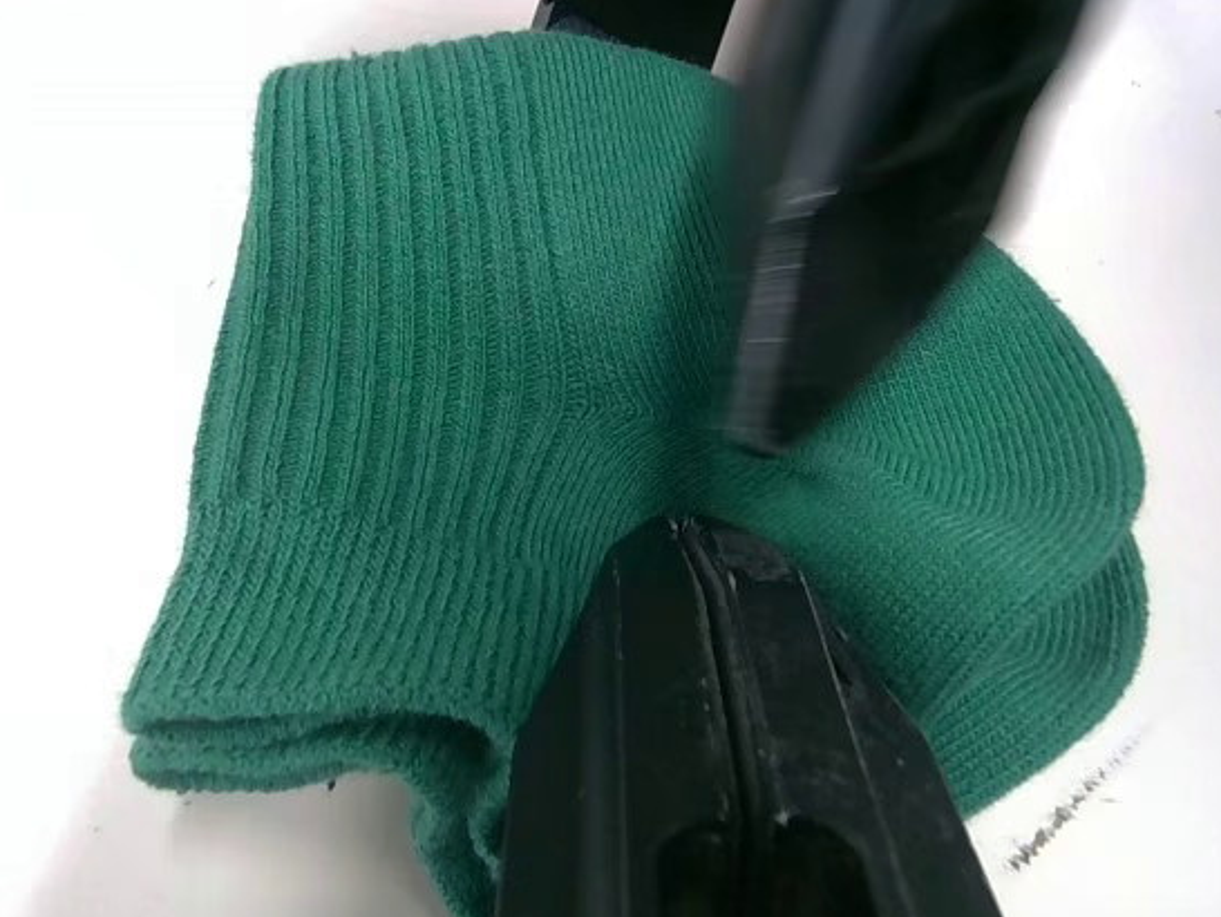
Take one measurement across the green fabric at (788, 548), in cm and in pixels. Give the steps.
Actual size ≈ 9.6 cm
Endpoints: (201, 416), (1143, 629)
Apparent size = √((1143 − 201)² + (629 − 416)²) = 966 px
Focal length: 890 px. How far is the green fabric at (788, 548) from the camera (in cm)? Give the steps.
Distance from the camera = focal length × actual size ÷ apparent size = 890 × 9.6 ÷ 966 = 8.8 cm
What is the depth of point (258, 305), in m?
0.089
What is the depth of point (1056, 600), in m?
0.085
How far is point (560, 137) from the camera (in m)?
0.097
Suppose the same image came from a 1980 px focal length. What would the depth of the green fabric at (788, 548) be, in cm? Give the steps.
Distance from the camera = focal length × actual size ÷ apparent size = 1980 × 9.6 ÷ 966 = 19.7 cm
